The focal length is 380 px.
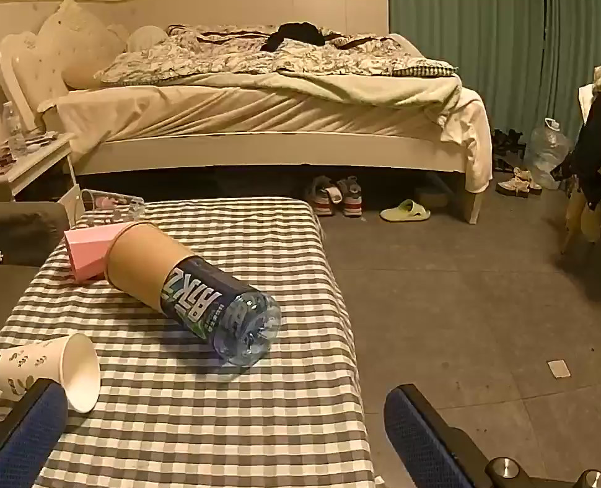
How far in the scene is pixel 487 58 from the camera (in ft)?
9.001

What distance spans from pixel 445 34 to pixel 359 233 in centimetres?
223.0

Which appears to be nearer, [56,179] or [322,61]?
[56,179]

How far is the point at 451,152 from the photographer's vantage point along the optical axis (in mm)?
1535

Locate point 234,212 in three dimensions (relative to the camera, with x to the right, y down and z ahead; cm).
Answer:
(-10.4, -5.1, 60.5)

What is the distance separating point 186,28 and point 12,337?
2134 millimetres

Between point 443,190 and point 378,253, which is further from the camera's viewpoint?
point 443,190

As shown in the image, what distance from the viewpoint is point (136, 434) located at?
26.9 cm

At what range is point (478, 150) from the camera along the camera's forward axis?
1.504 meters

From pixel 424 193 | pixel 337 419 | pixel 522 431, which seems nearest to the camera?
pixel 337 419

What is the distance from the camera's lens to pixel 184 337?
373mm

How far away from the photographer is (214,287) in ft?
1.106

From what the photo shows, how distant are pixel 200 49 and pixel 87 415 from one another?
1969 millimetres

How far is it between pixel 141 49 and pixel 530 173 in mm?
2520

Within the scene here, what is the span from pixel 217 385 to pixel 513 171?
258.7 cm

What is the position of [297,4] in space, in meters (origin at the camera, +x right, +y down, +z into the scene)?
(0.058, -1.781, 2.449)

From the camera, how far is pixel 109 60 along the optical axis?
1.660 m

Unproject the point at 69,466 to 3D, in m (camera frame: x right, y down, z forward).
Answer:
(-0.181, 0.182, 0.229)

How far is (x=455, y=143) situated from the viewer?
1517 mm

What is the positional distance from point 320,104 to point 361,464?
4.504ft

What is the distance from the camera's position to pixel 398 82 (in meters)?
1.420

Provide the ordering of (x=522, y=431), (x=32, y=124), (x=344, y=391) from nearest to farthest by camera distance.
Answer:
(x=344, y=391), (x=522, y=431), (x=32, y=124)

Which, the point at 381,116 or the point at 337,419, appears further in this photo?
the point at 381,116
